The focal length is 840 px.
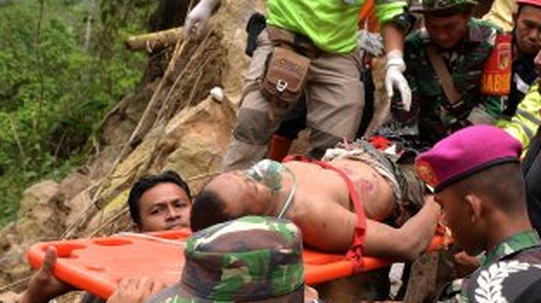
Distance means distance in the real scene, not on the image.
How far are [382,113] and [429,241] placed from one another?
7.46 ft

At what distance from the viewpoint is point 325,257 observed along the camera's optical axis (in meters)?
3.56

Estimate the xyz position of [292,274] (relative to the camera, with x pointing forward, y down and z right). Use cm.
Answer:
(207, 30, 6)

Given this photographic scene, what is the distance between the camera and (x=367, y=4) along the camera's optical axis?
5.75 m

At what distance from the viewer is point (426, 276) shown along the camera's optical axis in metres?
4.98

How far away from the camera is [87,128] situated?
47.3 ft

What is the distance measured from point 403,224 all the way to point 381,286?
0.35 m

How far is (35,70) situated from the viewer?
19606 mm

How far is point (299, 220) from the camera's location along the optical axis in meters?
3.57

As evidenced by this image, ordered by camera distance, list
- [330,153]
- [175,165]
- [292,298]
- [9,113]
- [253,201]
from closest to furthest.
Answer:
[292,298]
[253,201]
[330,153]
[175,165]
[9,113]

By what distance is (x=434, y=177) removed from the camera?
263 centimetres

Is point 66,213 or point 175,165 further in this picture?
point 66,213

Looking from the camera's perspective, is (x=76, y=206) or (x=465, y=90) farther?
(x=76, y=206)

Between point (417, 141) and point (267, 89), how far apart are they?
0.97 m

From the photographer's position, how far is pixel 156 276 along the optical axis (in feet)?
8.60

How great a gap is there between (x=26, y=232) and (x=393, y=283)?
19.1ft

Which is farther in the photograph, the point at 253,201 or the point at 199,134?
the point at 199,134

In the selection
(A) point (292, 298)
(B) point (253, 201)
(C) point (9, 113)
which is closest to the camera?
(A) point (292, 298)

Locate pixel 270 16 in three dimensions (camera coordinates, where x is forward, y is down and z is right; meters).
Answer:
(5.31, -0.85, 0.00)

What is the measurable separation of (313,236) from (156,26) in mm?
9426

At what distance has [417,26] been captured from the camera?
5365 millimetres

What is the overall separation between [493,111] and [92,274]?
3014 mm

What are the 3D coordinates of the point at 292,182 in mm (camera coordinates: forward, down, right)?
(3720, 139, 102)
